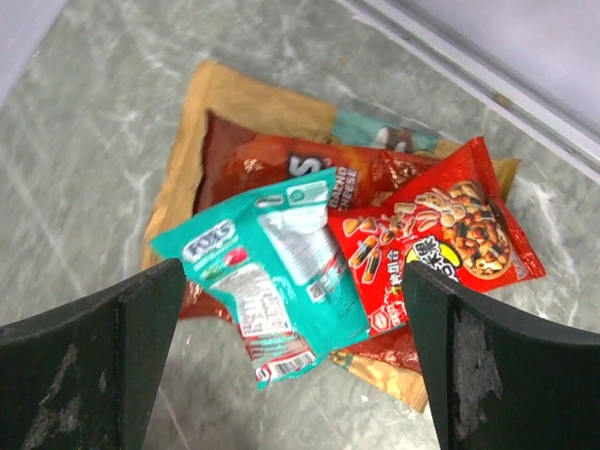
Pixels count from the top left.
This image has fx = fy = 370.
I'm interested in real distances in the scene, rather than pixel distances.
Query: If I drew a straight line from the spot at column 477, row 402 to the spot at column 502, row 311, how long would it be?
Result: ~2.3 centimetres
Query: How much distance lies between the spot at column 518, row 405 and the spot at column 547, row 363, point to point?
Result: ~1.4 centimetres
Query: Ranking the spot at column 477, row 402 and the spot at column 547, row 363 by distance from the camera, which comes out farther?
Result: the spot at column 477, row 402
Query: How far is the spot at column 544, row 30 from where the picture was taken?
Result: ~26.0 centimetres
Query: How much larger is the depth of the spot at column 87, row 268 than that of the spot at column 518, row 405?
Result: ~31.2 centimetres
Query: Estimate the distance from the camera to the spot at column 117, row 429.
Result: ~9.5 centimetres
Query: Are the camera and the spot at column 502, row 311 separated by more than 5 centimetres? Yes or no?
Result: yes
